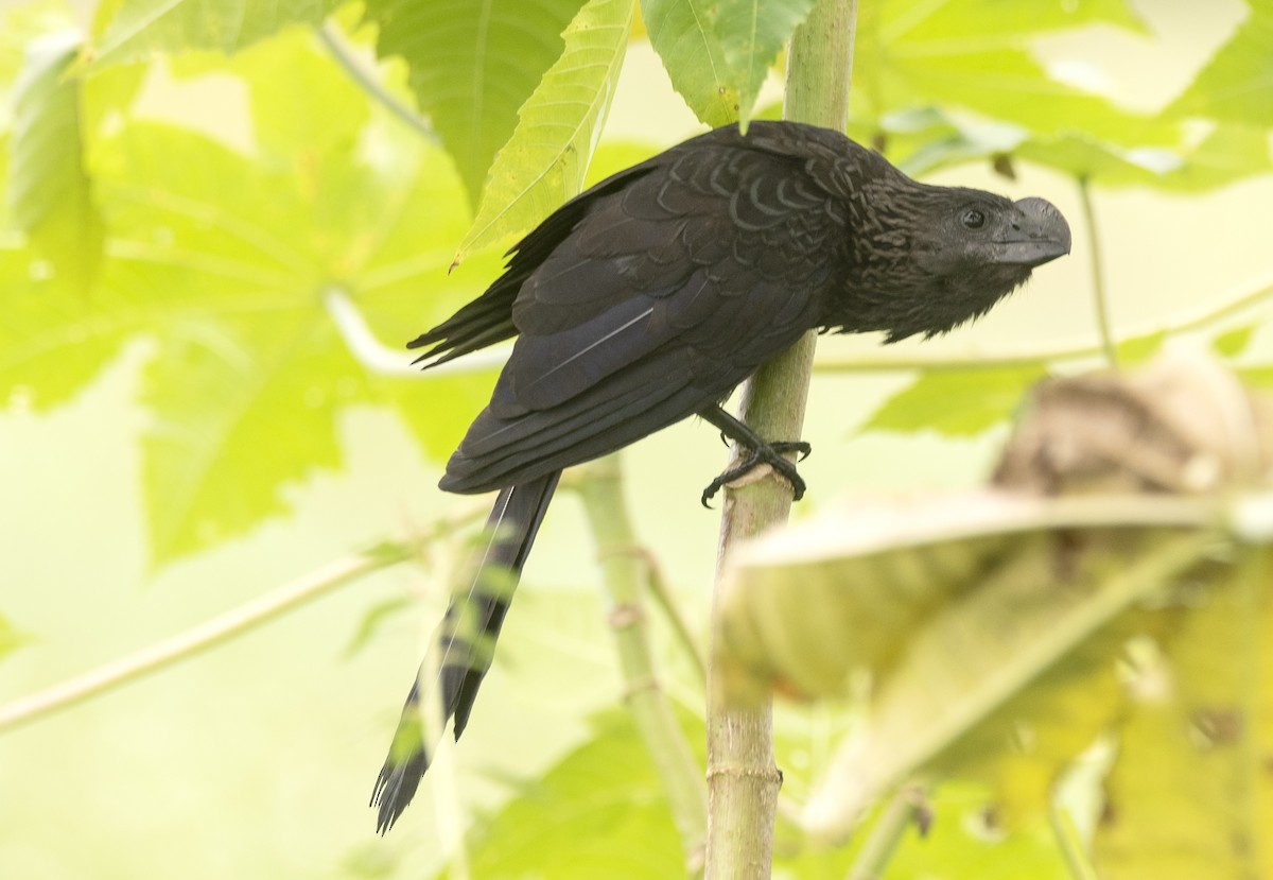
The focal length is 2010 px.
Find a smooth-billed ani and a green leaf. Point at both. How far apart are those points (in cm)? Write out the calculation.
Smooth-billed ani: pixel (687, 331), depth: about 75.7 cm
Green leaf: pixel (53, 166), depth: about 79.7 cm
Offset across the image: about 26.0 cm
Depth offset = 79.7 - 75.7 = 4.0 cm
Distance = sqrt(offset across the image^2 + depth offset^2) = sqrt(26.0^2 + 4.0^2) = 26.3 cm
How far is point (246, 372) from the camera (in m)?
1.014
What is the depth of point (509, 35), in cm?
69.1
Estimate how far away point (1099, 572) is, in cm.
44.3
